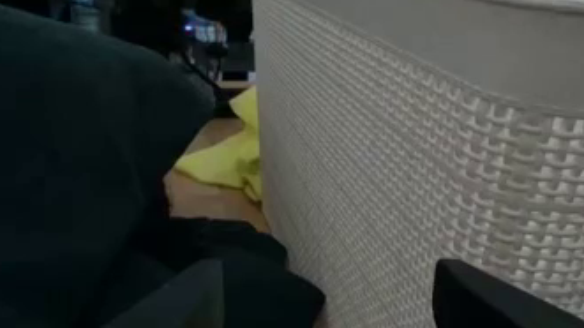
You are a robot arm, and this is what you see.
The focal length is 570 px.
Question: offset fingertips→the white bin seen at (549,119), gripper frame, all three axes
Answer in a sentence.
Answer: To bring the fingertips to the white bin, the gripper must move 5.4 cm to the right, 2.4 cm up and 3.4 cm forward.

